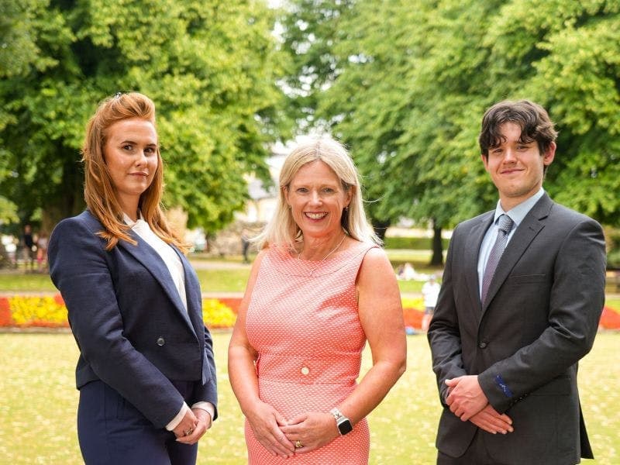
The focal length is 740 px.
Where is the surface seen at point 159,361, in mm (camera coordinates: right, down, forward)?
(-707, 605, 3459)

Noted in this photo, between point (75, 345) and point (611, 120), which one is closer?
point (75, 345)

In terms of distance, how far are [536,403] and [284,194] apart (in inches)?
63.4

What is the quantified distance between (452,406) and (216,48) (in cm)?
2535

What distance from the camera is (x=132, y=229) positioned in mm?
3621

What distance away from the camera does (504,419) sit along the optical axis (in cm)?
352

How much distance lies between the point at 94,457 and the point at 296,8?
133 ft

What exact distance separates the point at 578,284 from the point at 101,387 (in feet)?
7.33

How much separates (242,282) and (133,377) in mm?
24933

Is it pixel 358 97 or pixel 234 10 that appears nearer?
pixel 234 10

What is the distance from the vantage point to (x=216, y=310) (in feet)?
59.5

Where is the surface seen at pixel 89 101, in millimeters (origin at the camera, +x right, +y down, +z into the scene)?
(-7144, -4256, 23906)

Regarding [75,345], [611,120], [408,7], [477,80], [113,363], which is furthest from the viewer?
[408,7]

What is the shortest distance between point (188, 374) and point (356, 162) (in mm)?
31816

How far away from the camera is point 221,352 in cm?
1458

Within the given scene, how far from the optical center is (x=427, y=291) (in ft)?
58.0

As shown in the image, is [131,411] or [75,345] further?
[75,345]

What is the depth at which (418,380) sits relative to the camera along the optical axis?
12.2m

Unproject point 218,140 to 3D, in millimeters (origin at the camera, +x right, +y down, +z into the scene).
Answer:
(-3314, -3314, 26625)

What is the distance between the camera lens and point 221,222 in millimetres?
35812

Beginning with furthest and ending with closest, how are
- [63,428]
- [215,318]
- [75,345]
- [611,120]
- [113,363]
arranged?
[611,120] > [215,318] > [75,345] > [63,428] > [113,363]

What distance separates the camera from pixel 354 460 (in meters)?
3.51

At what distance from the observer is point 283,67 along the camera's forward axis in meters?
35.0
